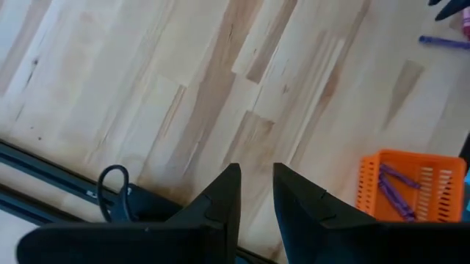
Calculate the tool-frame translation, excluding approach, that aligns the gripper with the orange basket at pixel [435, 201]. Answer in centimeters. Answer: right by 25.8 centimeters and down by 13.9 centimeters
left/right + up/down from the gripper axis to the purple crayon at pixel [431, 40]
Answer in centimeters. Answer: right by 27.8 centimeters and up by 6.6 centimeters
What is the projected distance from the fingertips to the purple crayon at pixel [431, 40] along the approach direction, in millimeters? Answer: 280 millimeters
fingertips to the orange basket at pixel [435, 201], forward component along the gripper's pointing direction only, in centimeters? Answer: 17.3 centimeters
